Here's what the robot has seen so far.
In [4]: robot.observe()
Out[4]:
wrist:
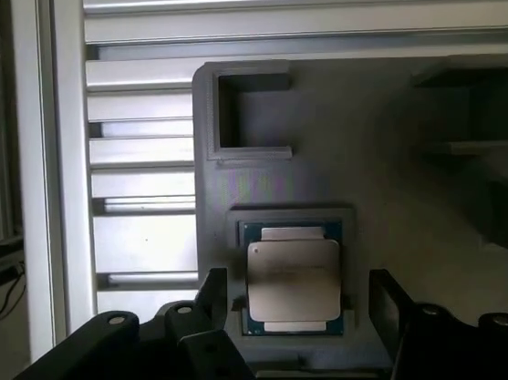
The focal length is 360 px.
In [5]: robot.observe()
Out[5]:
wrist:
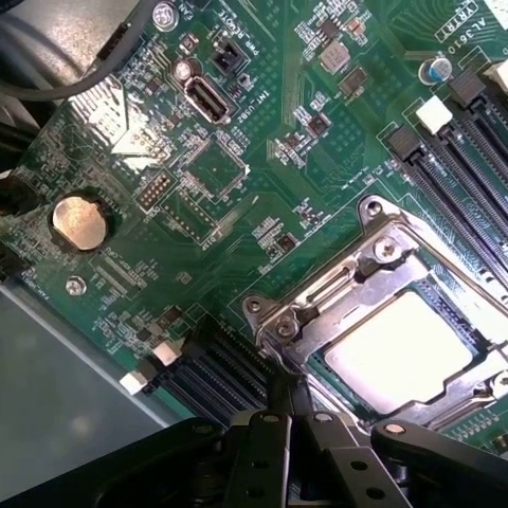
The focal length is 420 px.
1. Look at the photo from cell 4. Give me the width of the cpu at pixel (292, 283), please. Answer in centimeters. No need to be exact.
4
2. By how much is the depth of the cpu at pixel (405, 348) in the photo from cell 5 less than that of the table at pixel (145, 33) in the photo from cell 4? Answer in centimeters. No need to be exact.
3
